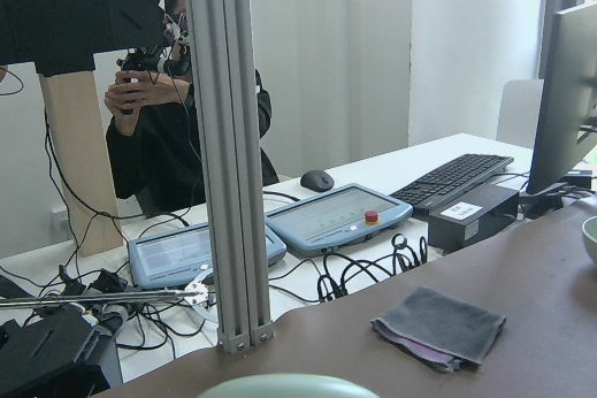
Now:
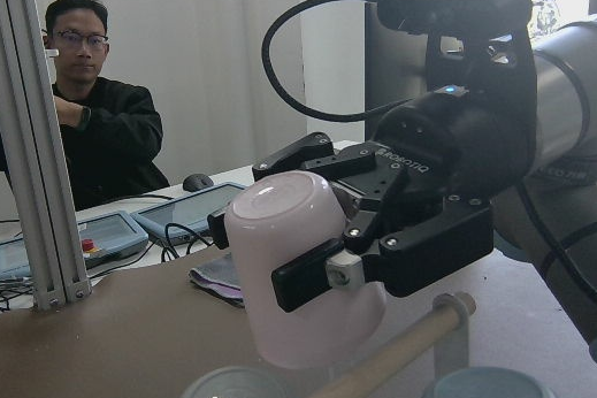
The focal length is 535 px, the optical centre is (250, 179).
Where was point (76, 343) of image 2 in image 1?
out of view
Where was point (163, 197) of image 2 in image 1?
[285, 195]
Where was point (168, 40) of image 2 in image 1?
[266, 13]
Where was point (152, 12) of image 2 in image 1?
out of view
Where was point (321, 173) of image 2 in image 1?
out of view
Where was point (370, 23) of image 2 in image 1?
[557, 40]
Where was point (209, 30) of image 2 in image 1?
[309, 3]
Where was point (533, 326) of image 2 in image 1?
out of view
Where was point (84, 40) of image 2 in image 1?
hidden
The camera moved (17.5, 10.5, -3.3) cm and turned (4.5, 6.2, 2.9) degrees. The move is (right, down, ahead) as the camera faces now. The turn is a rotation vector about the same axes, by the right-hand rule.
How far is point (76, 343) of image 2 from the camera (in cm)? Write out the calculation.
Same point in image 1: out of view, so can't triangulate
Depth by eye ≈ 59.6 cm
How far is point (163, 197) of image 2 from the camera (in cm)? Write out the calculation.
Same point in image 1: (285, 195)
Lens distortion: small
Without the rotation = (285, 195) rotated by (-4.5, -6.2, -2.9) degrees = (229, 237)
Shift in x = 229 - 163 = 66 px
Pixels from centre = 229 - 250 = -21 px
Depth = (focal length * move right - pixels from centre * move ahead) / shift = (535 * 17.5 - (-21) * (-3.3)) / 66 = (9362.5 - 69.3) / 66 = 9293.2 / 66 = 140.8 cm
